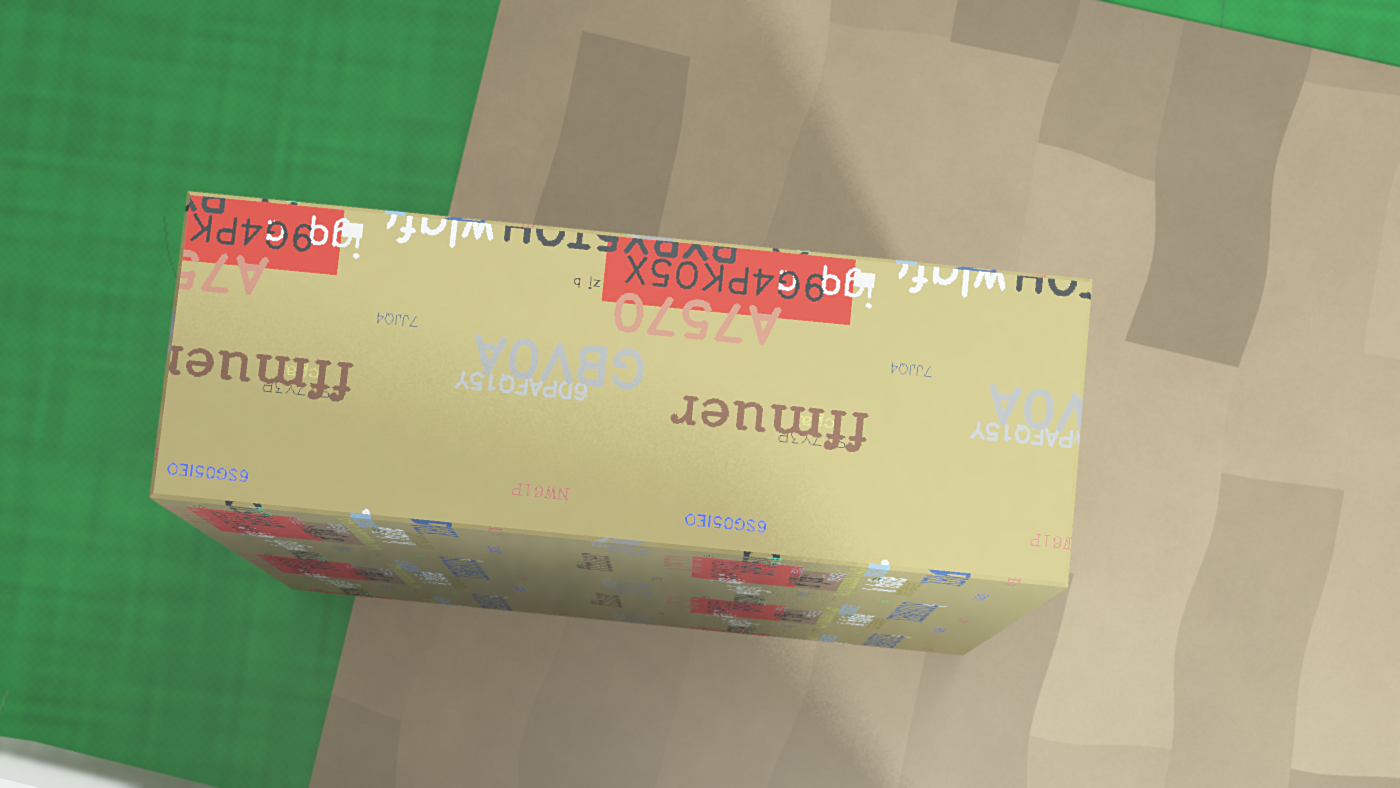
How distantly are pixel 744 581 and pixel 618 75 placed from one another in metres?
0.215

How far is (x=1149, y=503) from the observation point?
777mm

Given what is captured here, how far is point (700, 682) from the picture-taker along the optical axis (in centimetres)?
77.0

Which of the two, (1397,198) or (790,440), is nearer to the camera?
(790,440)

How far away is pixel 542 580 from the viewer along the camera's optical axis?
26.20 inches

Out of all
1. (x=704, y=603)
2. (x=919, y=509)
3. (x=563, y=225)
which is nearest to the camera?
(x=919, y=509)

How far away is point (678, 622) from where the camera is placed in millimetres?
753

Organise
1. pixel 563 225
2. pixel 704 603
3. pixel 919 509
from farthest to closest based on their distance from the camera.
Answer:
pixel 563 225 → pixel 704 603 → pixel 919 509

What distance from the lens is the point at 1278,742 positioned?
2.521 ft

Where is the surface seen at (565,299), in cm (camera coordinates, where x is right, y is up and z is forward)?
(-2.5, 1.8, 56.9)

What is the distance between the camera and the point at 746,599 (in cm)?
66.2

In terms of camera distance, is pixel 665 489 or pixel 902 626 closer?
pixel 665 489

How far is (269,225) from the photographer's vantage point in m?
0.571

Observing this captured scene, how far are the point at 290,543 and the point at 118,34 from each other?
0.704ft

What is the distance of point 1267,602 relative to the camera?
774 millimetres

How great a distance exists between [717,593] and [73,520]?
20.5 cm

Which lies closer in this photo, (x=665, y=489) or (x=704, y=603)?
(x=665, y=489)

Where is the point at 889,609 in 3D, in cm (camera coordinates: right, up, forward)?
(4.1, -4.6, 65.2)

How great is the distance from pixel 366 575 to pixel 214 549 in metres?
0.088

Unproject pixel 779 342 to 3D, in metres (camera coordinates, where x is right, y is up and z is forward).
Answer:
(0.015, 0.010, 0.568)

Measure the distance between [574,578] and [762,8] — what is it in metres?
0.206

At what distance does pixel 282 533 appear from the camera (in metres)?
0.612

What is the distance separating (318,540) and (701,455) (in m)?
0.098
